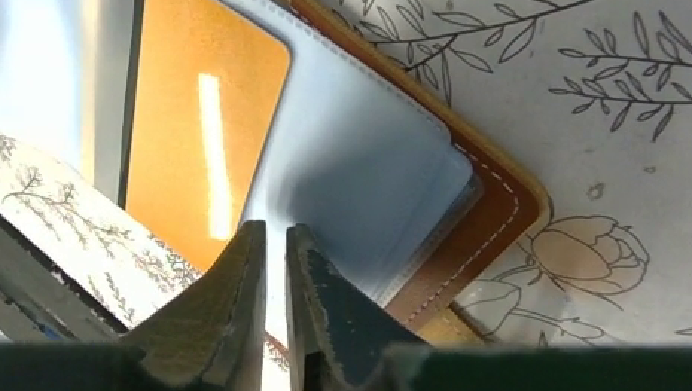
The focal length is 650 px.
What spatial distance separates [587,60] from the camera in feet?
0.322

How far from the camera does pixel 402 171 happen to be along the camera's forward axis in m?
0.122

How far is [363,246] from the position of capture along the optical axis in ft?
0.450

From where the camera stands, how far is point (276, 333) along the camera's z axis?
18.2 cm

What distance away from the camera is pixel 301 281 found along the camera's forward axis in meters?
0.114

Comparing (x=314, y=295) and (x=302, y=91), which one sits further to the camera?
(x=302, y=91)

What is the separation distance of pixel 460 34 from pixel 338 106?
0.088 ft

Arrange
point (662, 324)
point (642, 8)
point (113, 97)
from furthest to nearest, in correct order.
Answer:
point (113, 97), point (662, 324), point (642, 8)

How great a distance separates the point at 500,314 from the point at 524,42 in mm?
58

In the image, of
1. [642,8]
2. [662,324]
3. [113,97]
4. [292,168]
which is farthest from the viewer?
[113,97]

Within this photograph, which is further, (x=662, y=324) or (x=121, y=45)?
(x=121, y=45)

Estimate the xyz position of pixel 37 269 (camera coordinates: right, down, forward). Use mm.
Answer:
(-150, 36, 302)

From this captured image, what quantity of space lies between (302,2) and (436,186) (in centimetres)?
4.2

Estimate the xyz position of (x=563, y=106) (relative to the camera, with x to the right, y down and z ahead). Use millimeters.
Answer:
(34, -14, 104)

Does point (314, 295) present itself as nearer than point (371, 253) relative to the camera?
Yes

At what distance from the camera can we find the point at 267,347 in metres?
0.197

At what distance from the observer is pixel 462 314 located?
5.57 inches

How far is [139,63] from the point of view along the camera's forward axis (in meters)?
0.144

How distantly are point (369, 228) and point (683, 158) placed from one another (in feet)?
0.190

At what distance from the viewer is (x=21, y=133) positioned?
0.184m

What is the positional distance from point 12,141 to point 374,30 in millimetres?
192

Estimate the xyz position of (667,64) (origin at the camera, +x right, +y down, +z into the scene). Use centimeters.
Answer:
(4.4, -1.8, 9.2)

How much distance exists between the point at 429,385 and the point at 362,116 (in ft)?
0.294
